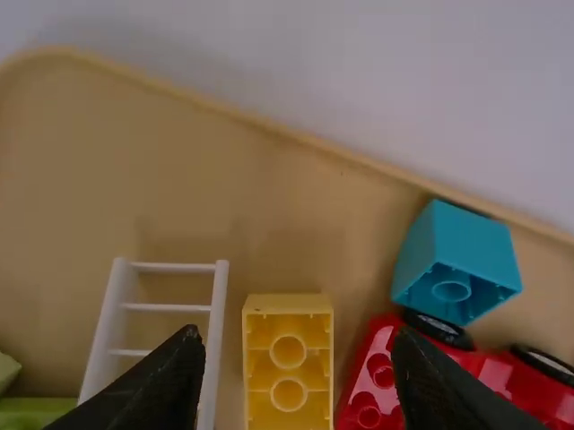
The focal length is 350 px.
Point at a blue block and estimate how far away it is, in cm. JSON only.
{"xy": [457, 272], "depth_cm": 12.2}
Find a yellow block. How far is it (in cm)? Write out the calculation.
Position in the image: (288, 327)
Opposite edges: (243, 361), (333, 361)
Size in pixels = 333 − 243 = 90 px
True size ≈ 3.2 cm
Distance from the camera = focal length × true size / size in pixels = 350 × 3.2 / 90 = 12.4 cm
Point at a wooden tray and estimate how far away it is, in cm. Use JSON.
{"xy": [124, 165], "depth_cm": 13.9}
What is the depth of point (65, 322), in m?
0.15
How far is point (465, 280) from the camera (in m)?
0.12
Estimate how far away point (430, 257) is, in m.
0.12
